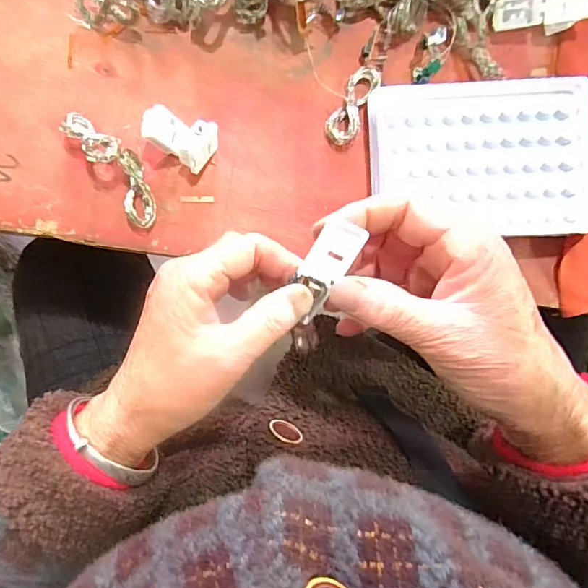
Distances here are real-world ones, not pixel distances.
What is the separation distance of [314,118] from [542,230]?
0.156 m

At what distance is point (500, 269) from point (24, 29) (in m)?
0.322

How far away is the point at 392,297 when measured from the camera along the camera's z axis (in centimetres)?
21.5

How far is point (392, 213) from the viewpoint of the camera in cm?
22.6

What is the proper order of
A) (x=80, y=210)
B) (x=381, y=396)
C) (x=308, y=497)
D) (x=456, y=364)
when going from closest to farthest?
(x=308, y=497) → (x=456, y=364) → (x=80, y=210) → (x=381, y=396)

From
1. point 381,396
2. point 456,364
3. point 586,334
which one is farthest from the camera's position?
point 586,334

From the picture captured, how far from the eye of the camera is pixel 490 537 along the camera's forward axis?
204 mm

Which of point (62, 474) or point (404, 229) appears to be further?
point (404, 229)

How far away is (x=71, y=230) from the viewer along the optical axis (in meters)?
0.276

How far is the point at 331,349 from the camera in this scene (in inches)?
16.44

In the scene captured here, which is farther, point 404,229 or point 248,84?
point 248,84

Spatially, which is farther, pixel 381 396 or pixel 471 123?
pixel 381 396

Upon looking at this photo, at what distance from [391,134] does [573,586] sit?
0.824 ft

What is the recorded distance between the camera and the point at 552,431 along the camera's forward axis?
0.225 meters

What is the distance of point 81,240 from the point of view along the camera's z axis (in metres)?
0.277

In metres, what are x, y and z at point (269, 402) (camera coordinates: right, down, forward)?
(-0.021, 0.080, 0.325)

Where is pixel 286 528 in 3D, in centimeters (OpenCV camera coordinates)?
(-0.4, 8.4, 15.7)

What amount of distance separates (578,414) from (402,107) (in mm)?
195

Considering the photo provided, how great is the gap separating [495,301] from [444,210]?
0.100 metres

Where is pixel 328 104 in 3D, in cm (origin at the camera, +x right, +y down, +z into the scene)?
(1.8, -12.2, 31.1)

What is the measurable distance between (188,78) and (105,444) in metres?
0.236

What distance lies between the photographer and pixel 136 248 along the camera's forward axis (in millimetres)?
282

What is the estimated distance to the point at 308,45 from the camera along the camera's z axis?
310 mm
